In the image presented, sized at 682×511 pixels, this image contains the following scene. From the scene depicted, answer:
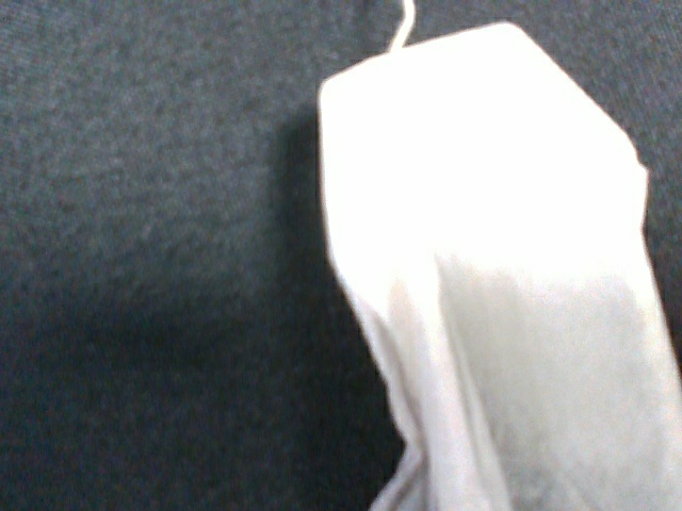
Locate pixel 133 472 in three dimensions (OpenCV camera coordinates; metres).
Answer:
(-0.024, 0.025, 0.075)

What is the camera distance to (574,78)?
2.90 inches

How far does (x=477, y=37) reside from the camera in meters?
0.06

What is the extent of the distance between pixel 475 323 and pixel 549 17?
0.122ft

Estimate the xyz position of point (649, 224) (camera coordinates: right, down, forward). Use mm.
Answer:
(35, -4, 74)

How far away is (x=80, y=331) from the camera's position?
0.07m

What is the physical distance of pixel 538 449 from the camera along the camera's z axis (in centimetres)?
6.1

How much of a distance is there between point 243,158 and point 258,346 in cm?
2.2

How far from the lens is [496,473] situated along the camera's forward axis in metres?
0.06

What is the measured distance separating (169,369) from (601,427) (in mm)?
46

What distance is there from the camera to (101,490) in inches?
2.96

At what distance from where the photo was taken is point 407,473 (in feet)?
0.21

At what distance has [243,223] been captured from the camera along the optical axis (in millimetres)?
75

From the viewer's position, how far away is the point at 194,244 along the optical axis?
0.07m

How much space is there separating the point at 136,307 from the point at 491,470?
0.04 metres

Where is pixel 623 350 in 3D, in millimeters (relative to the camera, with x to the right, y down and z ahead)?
(26, 9, 61)

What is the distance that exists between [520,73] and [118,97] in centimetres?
4.4
